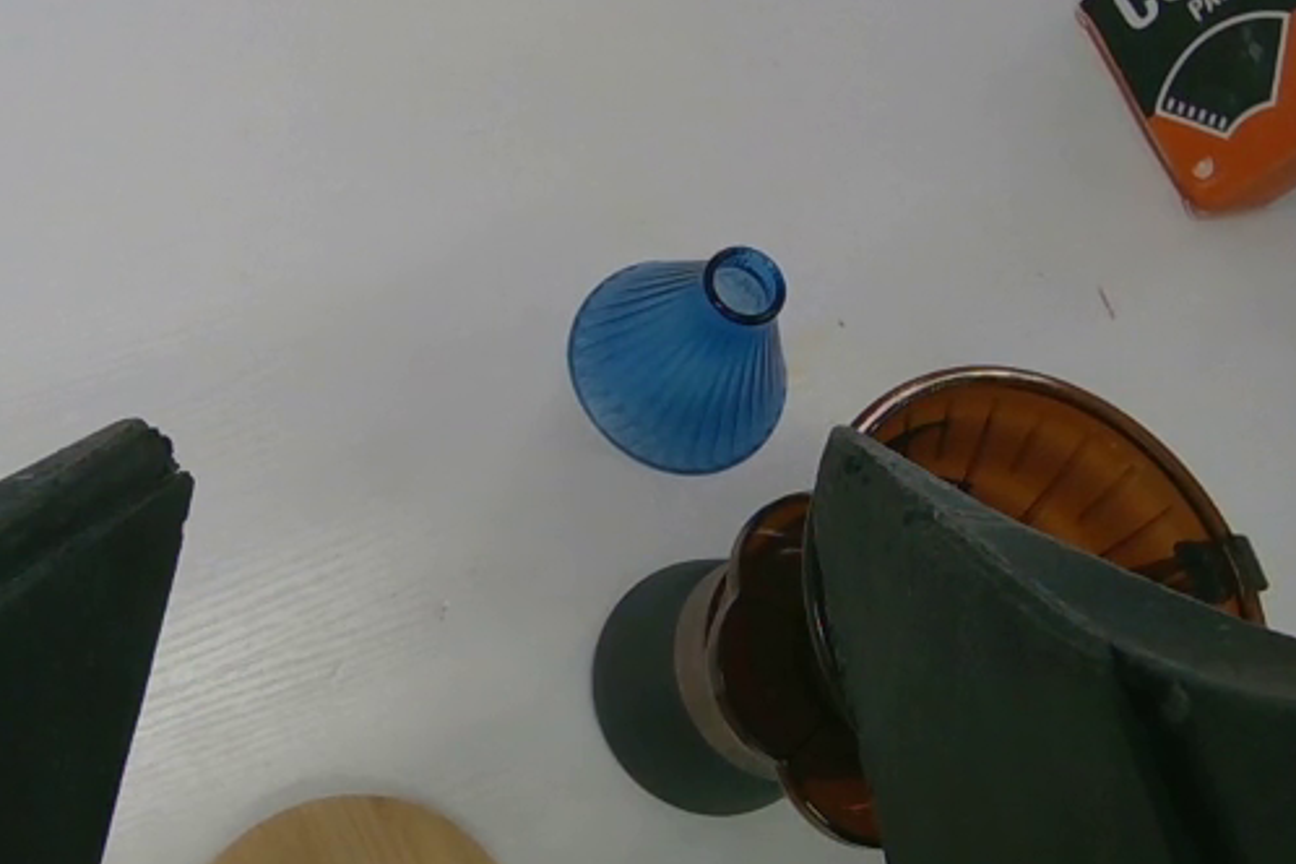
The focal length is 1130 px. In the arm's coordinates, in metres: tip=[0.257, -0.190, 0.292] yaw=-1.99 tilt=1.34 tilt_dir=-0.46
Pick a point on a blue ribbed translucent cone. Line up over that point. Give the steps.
Blue ribbed translucent cone: at (677, 368)
Where the gripper would land: (368, 703)
Gap right in the image ≈ 0.105 m
Gap up in the image ≈ 0.119 m
Image right, in the arm's axes = (cos(yaw), sin(yaw)) = (cos(-1.99), sin(-1.99)) = (-0.407, -0.913)
Image up, in the arm's axes = (-sin(yaw), cos(yaw)) = (0.913, -0.407)
Move = gap right × image right + gap up × image up = 0.105 × (-0.407, -0.913) + 0.119 × (0.913, -0.407) = (0.066, -0.144) m
Goal = tip + move = (0.257, -0.190) + (0.066, -0.144) = (0.323, -0.334) m
Length of the move = √(0.066² + (-0.144)²) = 0.158 m
Lined up already (within 0.02 m)? 0.158 ≥ 0.02, so no
